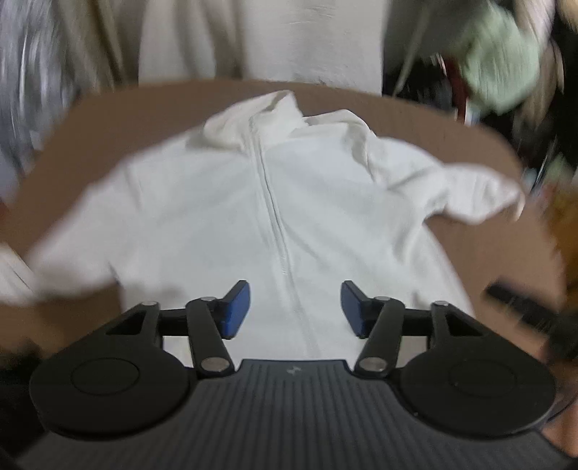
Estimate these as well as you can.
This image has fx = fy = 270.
Please tell me the depth of the spot at pixel (x=188, y=54) as seen from the camera. (in millimeters) No need to be exact. Answer: Around 641 mm.
From this vantage point, how far off is the spot at pixel (x=270, y=408) (millimeters)? No need to be exact. Answer: It's about 48 mm away.
distance camera the spot at pixel (x=397, y=426)
(in millimeters) No need to be exact. Answer: That's 42 mm.
Check: the spot at pixel (x=379, y=343) nearer than 30 mm to camera? True or false? Answer: False.
Is the camera closer to the spot at pixel (x=98, y=67) than to the spot at pixel (x=473, y=360)? True or false? Answer: False.
How much distance separates the camera from the spot at pixel (x=180, y=40) (millimeters)? No need to be exact. Answer: Looks like 602 mm.
